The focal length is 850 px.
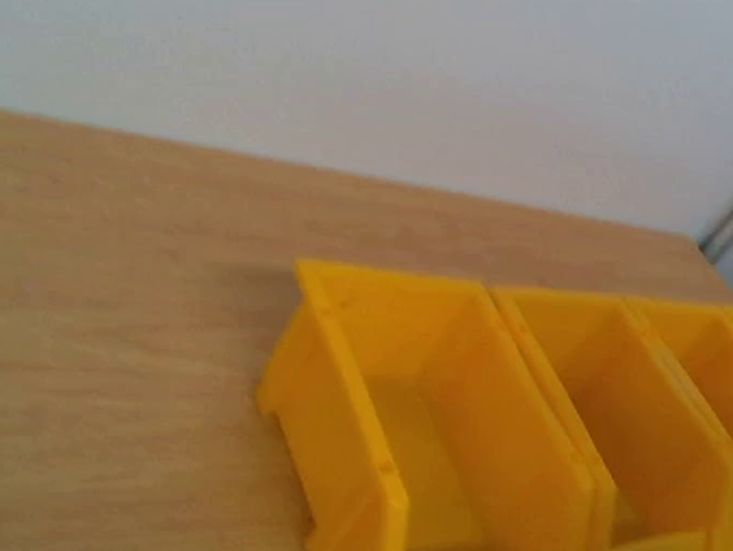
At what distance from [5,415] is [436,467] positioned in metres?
0.218

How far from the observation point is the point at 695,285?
0.823 m

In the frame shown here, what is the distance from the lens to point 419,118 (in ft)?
2.149

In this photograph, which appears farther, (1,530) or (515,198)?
(515,198)

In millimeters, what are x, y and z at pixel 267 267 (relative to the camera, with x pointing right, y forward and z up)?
(-59, 538, 4)

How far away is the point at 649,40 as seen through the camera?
2.228ft

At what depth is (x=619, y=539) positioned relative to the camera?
492 millimetres

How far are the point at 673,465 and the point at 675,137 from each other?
38.9 centimetres

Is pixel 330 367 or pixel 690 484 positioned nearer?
pixel 330 367

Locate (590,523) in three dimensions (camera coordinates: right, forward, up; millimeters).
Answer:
(112, 405, -124)

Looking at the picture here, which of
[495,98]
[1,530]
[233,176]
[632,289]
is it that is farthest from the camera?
[632,289]

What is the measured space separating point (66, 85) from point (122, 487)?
10.65 inches

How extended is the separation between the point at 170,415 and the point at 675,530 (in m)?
0.302

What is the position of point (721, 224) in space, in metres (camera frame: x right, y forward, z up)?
(0.392, 0.905, 0.058)

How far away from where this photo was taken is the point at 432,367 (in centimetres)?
49.8

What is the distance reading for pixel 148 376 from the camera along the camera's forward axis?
0.433m

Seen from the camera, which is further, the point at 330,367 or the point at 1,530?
the point at 330,367

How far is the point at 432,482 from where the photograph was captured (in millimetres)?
461

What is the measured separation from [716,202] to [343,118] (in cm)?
46.7

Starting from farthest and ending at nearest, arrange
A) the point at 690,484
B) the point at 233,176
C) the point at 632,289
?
the point at 632,289
the point at 233,176
the point at 690,484

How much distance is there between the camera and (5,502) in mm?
353

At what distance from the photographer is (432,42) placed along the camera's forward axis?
2.001 ft

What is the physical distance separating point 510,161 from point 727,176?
0.285m
